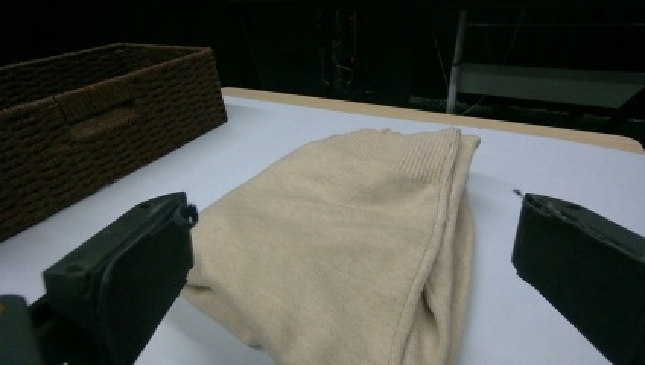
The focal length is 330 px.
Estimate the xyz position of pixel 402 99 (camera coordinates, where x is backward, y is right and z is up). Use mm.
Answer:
(-1962, 477, 489)

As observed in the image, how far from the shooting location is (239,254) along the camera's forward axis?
0.691 feet

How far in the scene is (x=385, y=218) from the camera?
10.54 inches

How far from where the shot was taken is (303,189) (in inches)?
11.64

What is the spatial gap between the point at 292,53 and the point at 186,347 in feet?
5.715

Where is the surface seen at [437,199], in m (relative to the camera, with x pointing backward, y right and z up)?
(-0.282, 0.098, -0.015)

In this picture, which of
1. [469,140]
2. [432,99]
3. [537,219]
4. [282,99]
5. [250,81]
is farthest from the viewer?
[432,99]

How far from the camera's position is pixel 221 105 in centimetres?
55.4

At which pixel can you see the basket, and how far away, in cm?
(98,130), 39.8 cm

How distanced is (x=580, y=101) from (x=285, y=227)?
1.558 meters

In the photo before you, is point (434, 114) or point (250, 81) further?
point (250, 81)

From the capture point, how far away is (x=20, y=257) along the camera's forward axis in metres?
0.322

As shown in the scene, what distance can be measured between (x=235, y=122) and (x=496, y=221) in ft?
1.402

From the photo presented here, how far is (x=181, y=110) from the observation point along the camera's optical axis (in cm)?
48.9

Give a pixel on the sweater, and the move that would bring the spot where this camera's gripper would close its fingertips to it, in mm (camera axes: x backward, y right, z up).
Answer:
(343, 228), offset (-131, 7, -28)

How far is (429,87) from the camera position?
199.2cm

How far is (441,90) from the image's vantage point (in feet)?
6.511

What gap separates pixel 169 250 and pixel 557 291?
85 millimetres

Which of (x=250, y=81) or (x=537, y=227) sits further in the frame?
(x=250, y=81)
